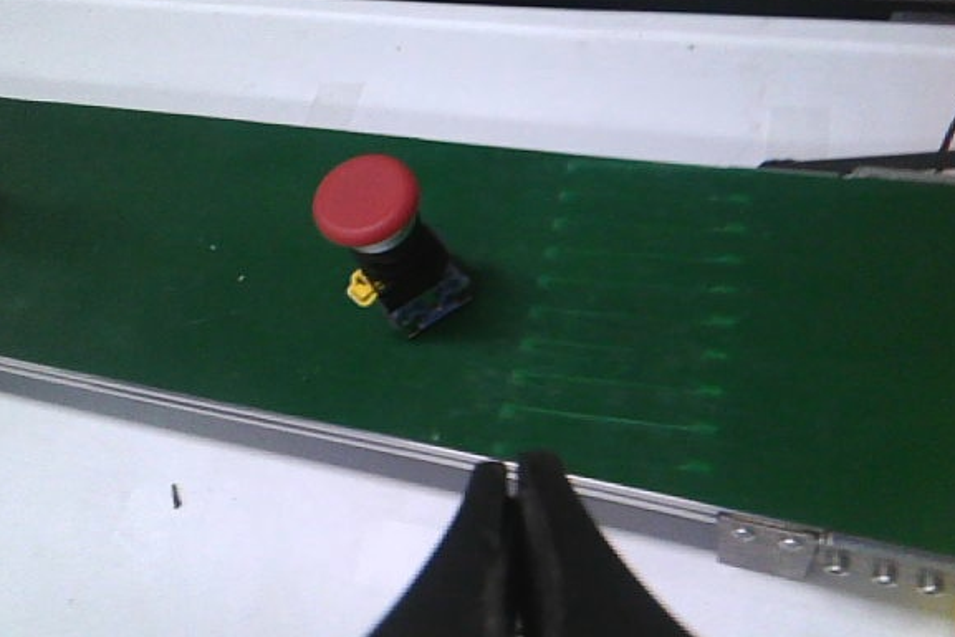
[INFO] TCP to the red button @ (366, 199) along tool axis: 7.0 in.
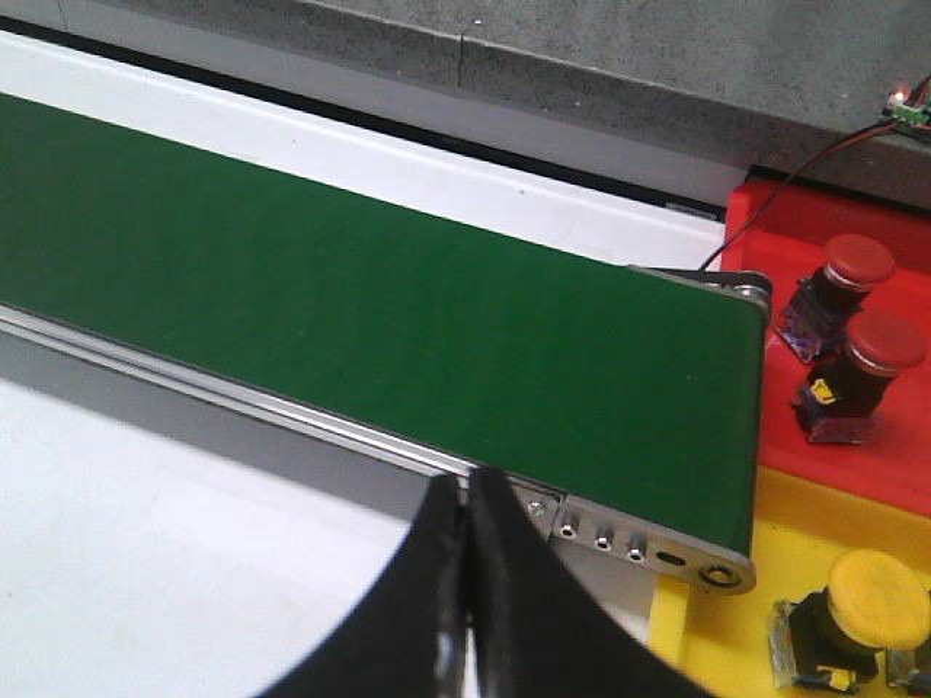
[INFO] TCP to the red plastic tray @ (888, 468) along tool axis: 10.1 in.
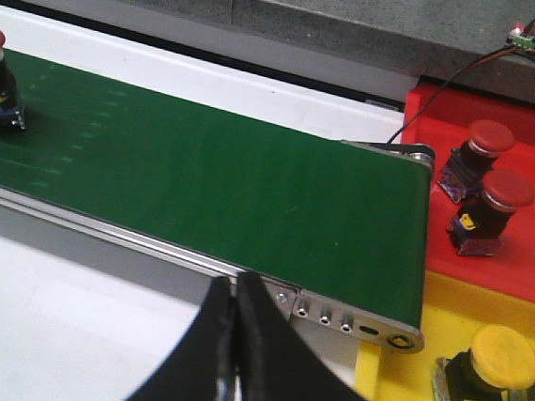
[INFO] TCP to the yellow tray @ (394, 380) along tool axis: 6.4 in.
